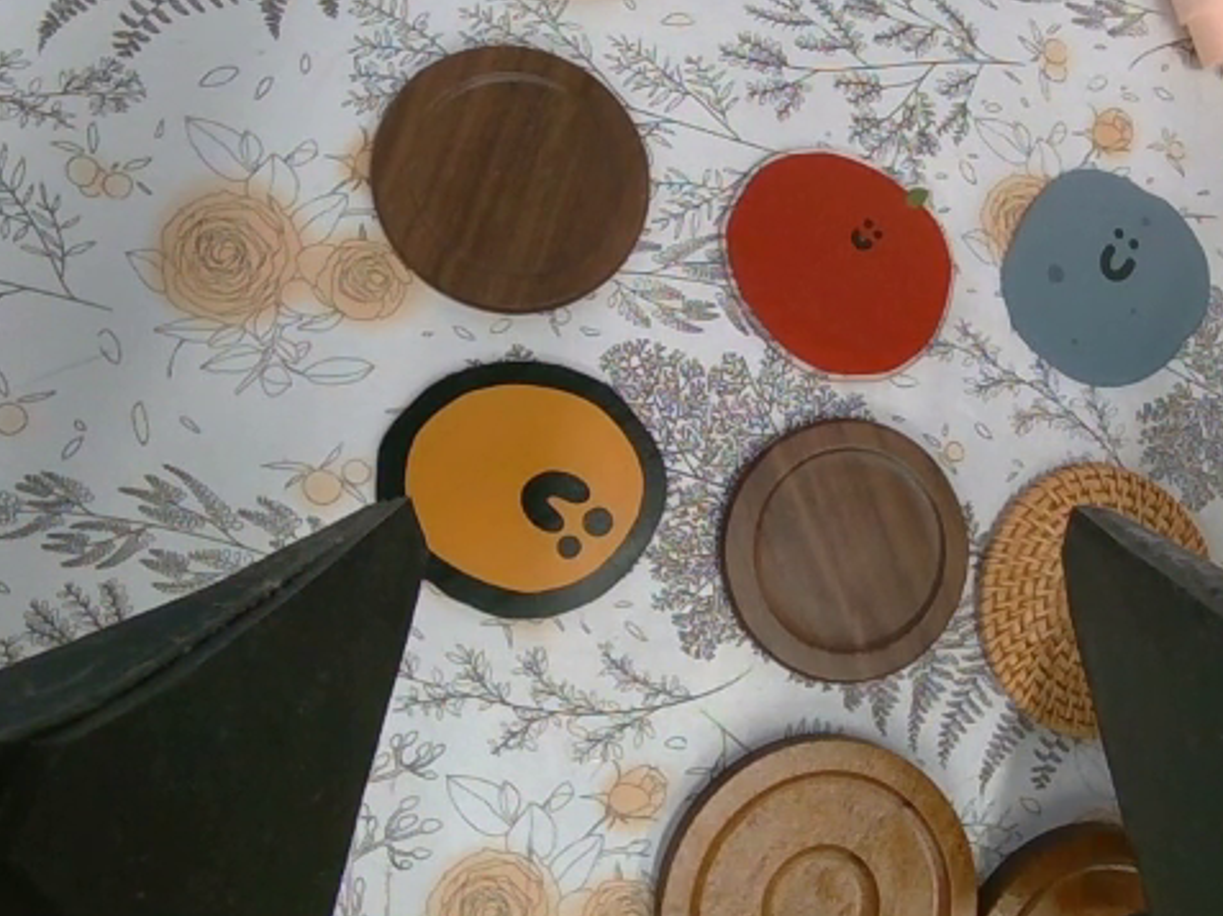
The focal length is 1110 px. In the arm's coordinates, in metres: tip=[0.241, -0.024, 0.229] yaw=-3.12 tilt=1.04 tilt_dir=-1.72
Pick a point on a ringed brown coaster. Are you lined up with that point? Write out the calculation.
Ringed brown coaster: at (1024, 622)
Where the gripper would land if it went straight down: (558, 541)
Error right in the image ≈ 0.165 m
Error up in the image ≈ -0.028 m
Image right, in the arm's axes = (cos(yaw), sin(yaw)) = (cos(-3.12), sin(-3.12)) = (-1.000, -0.022)
Image up, in the arm's axes = (-sin(yaw), cos(yaw)) = (0.022, -1.000)
Move = error right × image right + error up × image up = 0.165 × (-1.000, -0.022) + (-0.028) × (0.022, -1.000) = (-0.166, 0.024) m
New position = tip + move = (0.241, -0.024) + (-0.166, 0.024) = (0.075, 0.000) m
Length of the move = √((-0.166)² + 0.024²) = 0.168 m
Lined up (within 0.02 m)? 0.168 ≥ 0.02, so no
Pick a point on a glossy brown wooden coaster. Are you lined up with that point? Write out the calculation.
Glossy brown wooden coaster: at (511, 168)
Where the gripper would land if it went straight down: (558, 541)
Error right in the image ≈ -0.019 m
Error up in the image ≈ 0.121 m
Image right, in the arm's axes = (cos(yaw), sin(yaw)) = (cos(-3.12), sin(-3.12)) = (-1.000, -0.022)
Image up, in the arm's axes = (-sin(yaw), cos(yaw)) = (0.022, -1.000)
Move = error right × image right + error up × image up = -0.019 × (-1.000, -0.022) + 0.121 × (0.022, -1.000) = (0.022, -0.121) m
New position = tip + move = (0.241, -0.024) + (0.022, -0.121) = (0.263, -0.145) m
Length of the move = √(0.022² + (-0.121)²) = 0.123 m
Lined up (within 0.02 m)? 0.123 ≥ 0.02, so no
